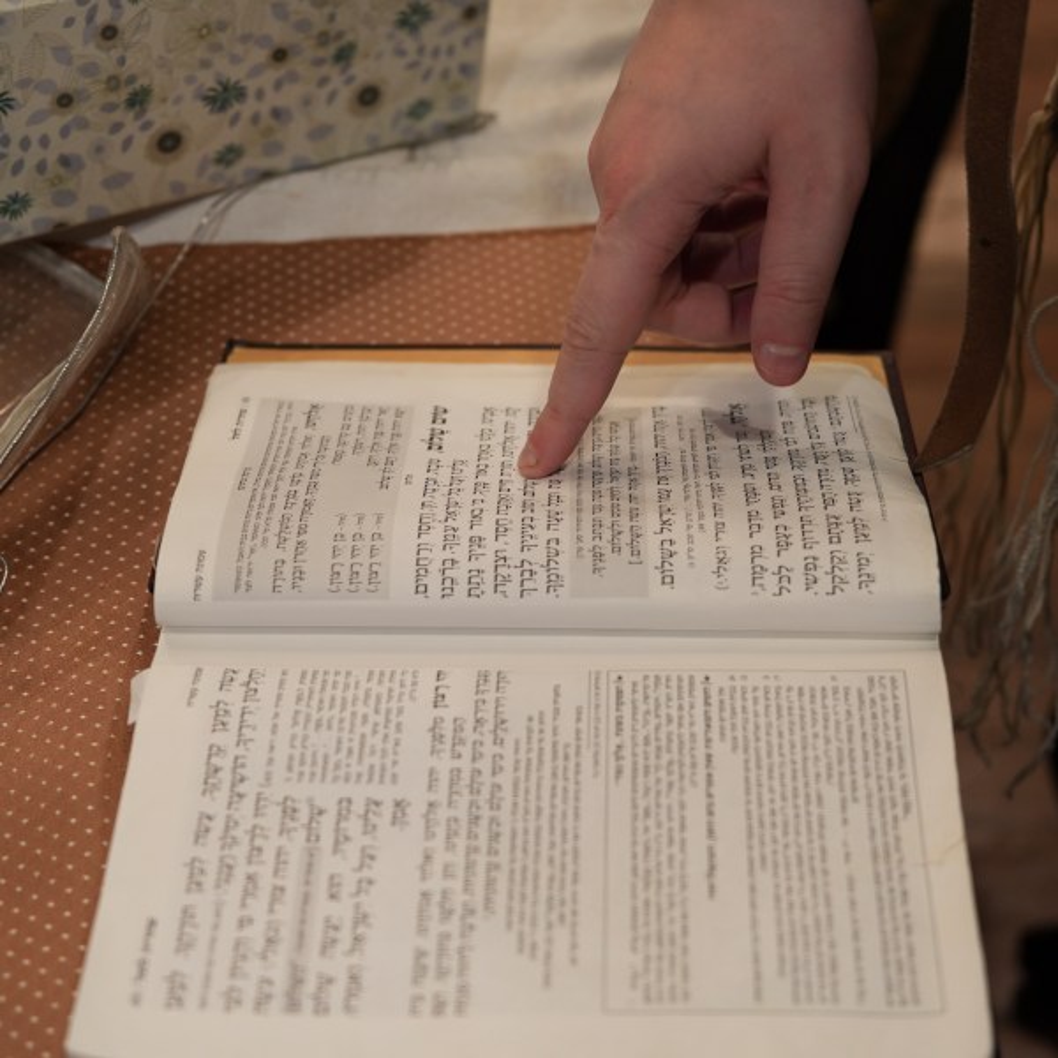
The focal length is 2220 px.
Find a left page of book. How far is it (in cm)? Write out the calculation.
Position in the image: (563, 538)
Opposite edges: (177, 496), (928, 517)
Span in pixels = sqrt((928 - 177)**2 + (517 - 496)**2) = 751 px
True span ~ 21.3 cm
Depth = focal length * true span / span in pixels = 2220 * 21.3 / 751 = 63.0 cm
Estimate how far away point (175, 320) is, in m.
0.74
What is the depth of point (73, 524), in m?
0.68
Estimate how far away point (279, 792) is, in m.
0.58
